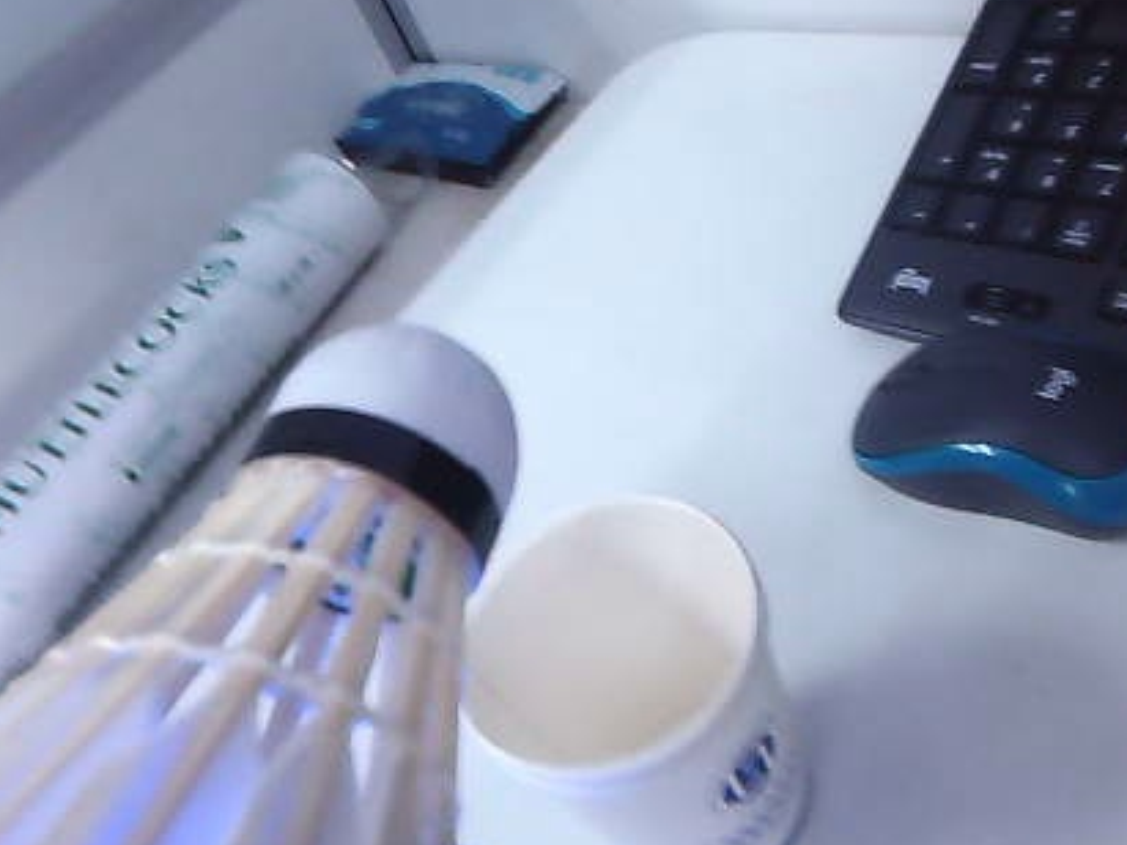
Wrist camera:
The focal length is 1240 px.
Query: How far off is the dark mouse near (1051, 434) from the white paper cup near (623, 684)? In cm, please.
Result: around 14.0 cm
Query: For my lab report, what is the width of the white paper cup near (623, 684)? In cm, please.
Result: around 6.0 cm
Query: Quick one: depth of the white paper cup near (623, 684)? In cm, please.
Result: around 30.2 cm
